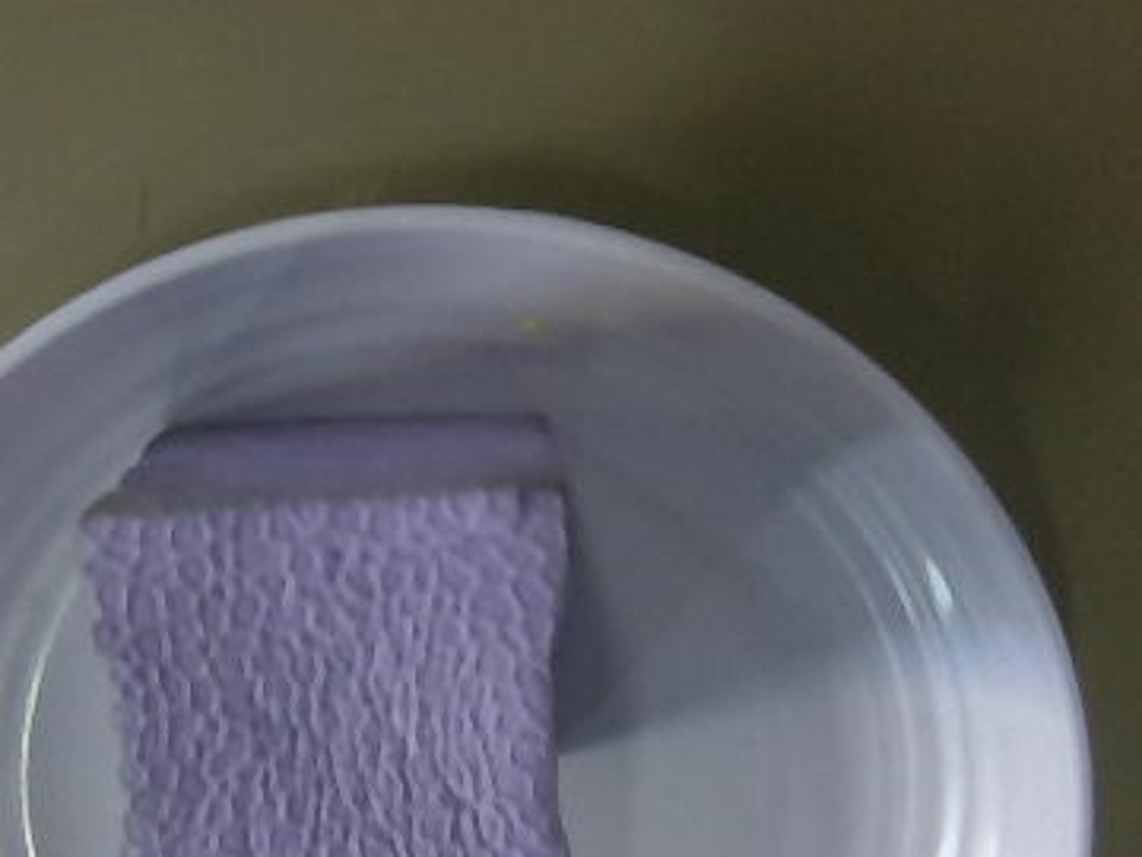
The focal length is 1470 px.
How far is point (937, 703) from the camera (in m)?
0.228
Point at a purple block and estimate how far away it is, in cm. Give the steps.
Pixel: (347, 728)
Opposite edges: (119, 694), (554, 679)
Apparent size = √((554 - 119)² + (694 - 679)²) = 435 px
Real size ≈ 5.3 cm
Depth = focal length · real size / apparent size = 1470 · 5.3 / 435 = 17.9 cm
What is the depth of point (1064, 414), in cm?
22.7
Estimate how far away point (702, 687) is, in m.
0.238
